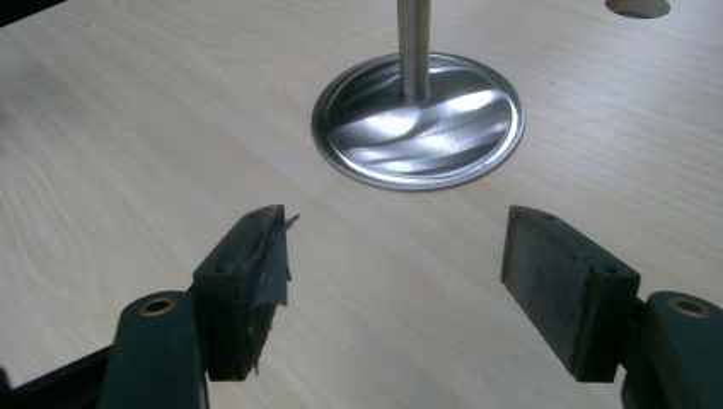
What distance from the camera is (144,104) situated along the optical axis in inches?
11.84

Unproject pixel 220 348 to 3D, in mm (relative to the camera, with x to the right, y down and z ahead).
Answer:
(-26, 27, 69)

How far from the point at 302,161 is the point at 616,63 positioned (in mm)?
243

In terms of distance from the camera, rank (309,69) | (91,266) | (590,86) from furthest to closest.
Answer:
(309,69)
(590,86)
(91,266)

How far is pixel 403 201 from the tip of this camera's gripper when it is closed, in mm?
108

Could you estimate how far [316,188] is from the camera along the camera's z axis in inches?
9.11

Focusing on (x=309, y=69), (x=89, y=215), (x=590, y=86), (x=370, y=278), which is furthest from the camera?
(x=309, y=69)

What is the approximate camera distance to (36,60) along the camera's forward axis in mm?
360

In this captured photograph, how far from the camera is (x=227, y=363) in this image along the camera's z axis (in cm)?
7.0

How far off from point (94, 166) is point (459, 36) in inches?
11.88

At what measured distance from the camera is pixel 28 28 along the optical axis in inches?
15.89

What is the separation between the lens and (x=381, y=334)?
175mm

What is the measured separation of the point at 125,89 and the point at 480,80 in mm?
293

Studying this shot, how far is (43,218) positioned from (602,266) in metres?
0.30

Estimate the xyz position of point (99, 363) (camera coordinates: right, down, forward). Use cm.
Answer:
(-4.3, 2.6, 6.1)

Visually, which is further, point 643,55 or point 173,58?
point 173,58

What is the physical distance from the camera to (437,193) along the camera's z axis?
0.22 metres

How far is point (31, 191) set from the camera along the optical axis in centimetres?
25.3

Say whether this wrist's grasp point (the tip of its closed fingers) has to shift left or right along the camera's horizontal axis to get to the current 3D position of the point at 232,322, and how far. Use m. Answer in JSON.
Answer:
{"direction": "left", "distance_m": 0.032}

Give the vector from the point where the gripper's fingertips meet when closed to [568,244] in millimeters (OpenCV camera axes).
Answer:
(34, 2, -36)

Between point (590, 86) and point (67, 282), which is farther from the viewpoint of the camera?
point (590, 86)

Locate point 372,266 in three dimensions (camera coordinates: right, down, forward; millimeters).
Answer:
(6, 33, 196)

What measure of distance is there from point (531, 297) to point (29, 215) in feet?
0.98

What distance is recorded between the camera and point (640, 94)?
25.3 cm

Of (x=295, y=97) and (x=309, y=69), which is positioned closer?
(x=295, y=97)

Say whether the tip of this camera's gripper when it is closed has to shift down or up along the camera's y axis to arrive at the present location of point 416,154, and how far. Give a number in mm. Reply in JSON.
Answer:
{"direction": "up", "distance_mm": 38}

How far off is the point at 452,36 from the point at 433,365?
267 mm
